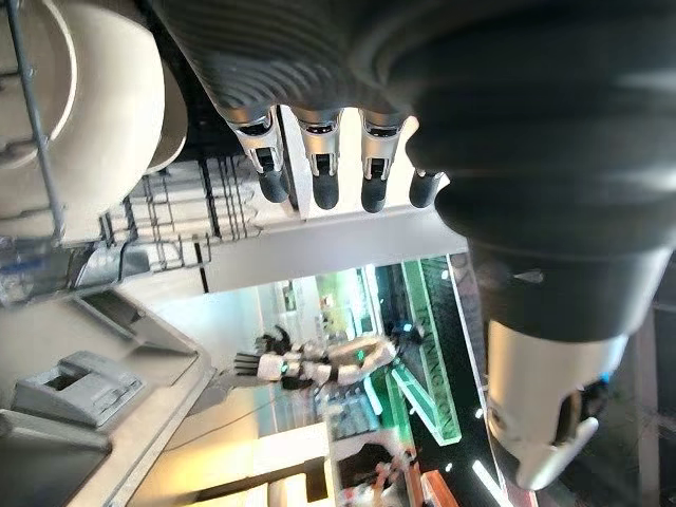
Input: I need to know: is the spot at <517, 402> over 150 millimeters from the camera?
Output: no
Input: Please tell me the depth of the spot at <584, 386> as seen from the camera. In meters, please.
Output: approximately 0.075 meters
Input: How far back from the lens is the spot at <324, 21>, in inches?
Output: approximately 2.4 inches
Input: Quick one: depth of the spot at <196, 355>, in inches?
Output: approximately 24.8 inches
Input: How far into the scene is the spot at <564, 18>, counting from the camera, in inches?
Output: approximately 1.7 inches
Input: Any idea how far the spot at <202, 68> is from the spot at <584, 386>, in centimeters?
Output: approximately 11.6 centimeters
